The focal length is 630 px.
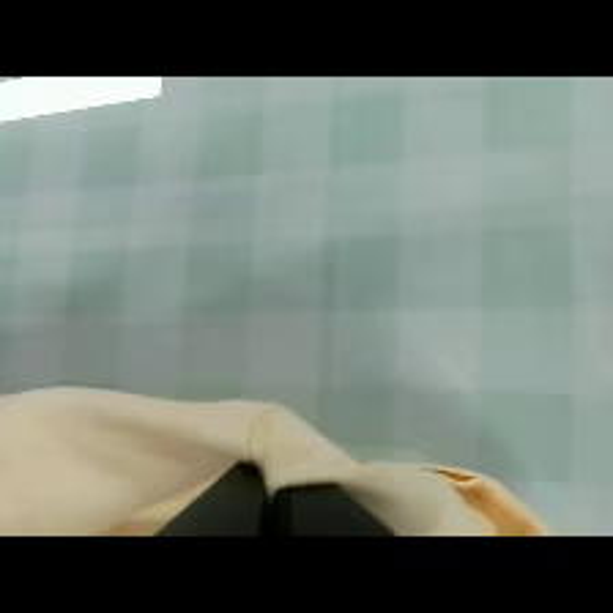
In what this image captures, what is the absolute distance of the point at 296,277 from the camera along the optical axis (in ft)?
1.08

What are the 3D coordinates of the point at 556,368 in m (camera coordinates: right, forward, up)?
(0.127, 0.274, -0.012)

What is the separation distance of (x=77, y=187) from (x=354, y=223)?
0.18 meters

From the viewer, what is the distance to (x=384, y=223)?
1.044 feet

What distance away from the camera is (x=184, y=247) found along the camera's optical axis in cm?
35.7

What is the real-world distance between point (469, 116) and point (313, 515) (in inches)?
9.74

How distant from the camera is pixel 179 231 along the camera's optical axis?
1.180 ft

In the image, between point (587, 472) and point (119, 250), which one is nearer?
point (587, 472)

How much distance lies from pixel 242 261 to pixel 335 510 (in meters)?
0.22

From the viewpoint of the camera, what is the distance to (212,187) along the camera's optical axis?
0.36m

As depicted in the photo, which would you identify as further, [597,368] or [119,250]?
[119,250]

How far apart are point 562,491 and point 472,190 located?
0.14 m

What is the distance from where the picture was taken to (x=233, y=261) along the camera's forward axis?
344 millimetres

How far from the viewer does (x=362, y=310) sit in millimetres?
313

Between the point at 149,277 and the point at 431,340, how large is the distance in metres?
0.16

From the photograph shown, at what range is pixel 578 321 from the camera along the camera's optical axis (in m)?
0.28

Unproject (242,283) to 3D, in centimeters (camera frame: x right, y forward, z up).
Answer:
(-1.3, 34.0, 3.2)

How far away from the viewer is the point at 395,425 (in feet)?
0.96

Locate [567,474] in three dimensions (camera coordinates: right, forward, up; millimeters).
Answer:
(127, 264, -56)

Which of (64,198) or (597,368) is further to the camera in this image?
(64,198)

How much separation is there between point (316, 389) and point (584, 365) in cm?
11.9
